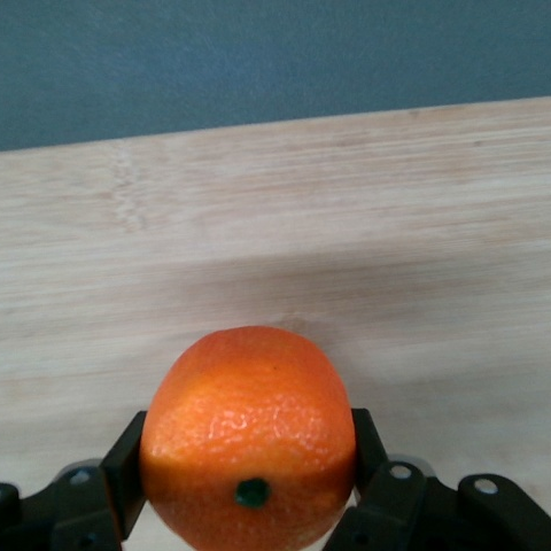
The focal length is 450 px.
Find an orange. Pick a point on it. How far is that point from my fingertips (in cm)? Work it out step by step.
Where the fingertips would meet: at (254, 448), depth ~ 16.4 cm
Orange: at (247, 458), depth ~ 11.7 cm
Forward = object depth - fingertip depth = 11.7 - 16.4 = -4.7 cm
Right of the fingertips ~ 0.1 cm
Down from the fingertips ~ -1.5 cm
Straight-line distance = sqrt(forward**2 + right**2 + down**2) = sqrt((-4.7)**2 + 0.1**2 + (-1.5)**2) = 4.9 cm
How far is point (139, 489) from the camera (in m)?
0.137
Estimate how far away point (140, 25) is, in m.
0.167
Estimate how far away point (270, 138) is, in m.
0.166
